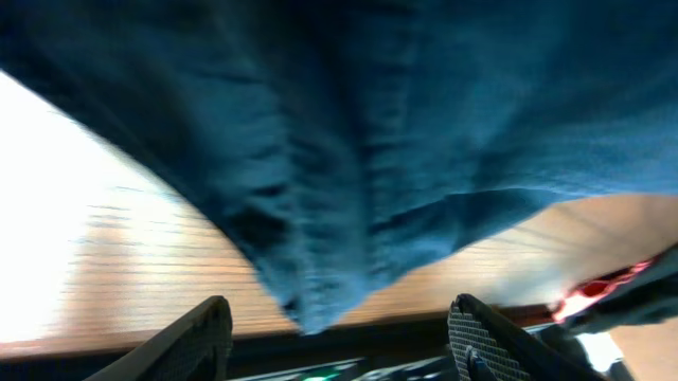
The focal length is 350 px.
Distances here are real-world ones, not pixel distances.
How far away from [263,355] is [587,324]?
1.257 feet

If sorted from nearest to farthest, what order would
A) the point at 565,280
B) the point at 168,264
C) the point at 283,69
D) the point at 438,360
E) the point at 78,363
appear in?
the point at 283,69 → the point at 168,264 → the point at 78,363 → the point at 438,360 → the point at 565,280

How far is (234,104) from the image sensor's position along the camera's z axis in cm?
6.4

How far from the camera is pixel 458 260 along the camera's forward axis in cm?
18.0

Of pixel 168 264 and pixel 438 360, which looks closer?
pixel 168 264

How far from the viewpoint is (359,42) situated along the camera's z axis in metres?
0.06

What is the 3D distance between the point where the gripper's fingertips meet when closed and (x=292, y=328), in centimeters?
11.1

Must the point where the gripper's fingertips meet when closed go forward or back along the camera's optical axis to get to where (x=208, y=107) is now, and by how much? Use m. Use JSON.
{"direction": "back", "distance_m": 0.031}

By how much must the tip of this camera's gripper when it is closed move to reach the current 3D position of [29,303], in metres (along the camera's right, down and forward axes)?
(-0.091, -0.001, 0.005)

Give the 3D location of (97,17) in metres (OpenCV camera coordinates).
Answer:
(-0.034, -0.025, 0.048)

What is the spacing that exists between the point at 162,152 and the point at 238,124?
17 millimetres

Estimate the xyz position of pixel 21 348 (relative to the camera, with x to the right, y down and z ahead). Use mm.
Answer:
(-114, 56, 122)

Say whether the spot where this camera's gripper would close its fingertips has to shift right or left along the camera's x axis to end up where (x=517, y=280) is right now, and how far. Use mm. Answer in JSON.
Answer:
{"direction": "right", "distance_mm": 132}

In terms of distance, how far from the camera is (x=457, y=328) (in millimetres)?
91

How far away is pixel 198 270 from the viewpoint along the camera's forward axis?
113mm

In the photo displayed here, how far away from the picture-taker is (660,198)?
19.1 centimetres

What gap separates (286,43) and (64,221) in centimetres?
6.7

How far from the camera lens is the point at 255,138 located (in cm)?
7.2

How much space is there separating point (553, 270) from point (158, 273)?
272 millimetres

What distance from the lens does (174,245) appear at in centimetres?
9.8

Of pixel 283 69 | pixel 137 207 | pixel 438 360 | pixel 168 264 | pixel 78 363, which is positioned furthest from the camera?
pixel 438 360

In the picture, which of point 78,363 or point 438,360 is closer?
point 78,363

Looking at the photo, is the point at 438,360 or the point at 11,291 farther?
the point at 438,360

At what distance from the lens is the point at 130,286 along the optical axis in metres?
0.11

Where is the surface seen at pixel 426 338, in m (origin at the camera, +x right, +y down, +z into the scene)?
(0.065, 0.113, 0.264)

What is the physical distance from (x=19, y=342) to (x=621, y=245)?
1.147 ft

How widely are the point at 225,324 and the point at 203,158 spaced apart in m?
0.05
